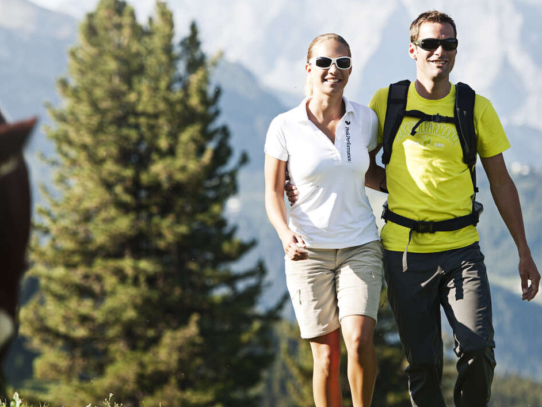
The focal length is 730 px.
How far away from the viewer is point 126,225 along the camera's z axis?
28.4m

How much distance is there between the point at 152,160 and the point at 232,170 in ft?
11.4

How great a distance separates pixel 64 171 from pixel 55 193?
5.27 meters

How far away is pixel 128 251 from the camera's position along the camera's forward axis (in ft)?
98.1

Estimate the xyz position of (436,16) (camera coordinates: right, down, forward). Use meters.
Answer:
(1.32, -1.49, 5.83)

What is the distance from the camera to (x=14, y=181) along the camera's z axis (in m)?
3.05

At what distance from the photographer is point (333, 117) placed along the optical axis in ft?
18.3

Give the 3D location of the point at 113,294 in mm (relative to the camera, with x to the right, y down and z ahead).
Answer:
(-6112, 3515, 28255)

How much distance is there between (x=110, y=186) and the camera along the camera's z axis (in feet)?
99.5

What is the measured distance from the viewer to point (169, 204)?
30.6 metres

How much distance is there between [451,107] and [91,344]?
84.8ft

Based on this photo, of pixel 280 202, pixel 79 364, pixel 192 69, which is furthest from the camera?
pixel 192 69

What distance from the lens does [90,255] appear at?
29767 mm

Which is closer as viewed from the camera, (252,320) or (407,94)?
(407,94)

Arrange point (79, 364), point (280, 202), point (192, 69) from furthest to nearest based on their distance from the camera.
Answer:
1. point (192, 69)
2. point (79, 364)
3. point (280, 202)

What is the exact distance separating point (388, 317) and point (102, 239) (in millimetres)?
16633

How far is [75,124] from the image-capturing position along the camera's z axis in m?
31.7

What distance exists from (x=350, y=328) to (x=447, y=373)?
1426 inches

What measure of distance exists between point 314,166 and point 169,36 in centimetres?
2943

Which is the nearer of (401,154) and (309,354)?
(401,154)

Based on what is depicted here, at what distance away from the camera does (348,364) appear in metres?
5.47

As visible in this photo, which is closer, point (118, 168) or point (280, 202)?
point (280, 202)

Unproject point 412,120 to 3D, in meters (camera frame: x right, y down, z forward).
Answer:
(1.10, -0.65, 5.71)
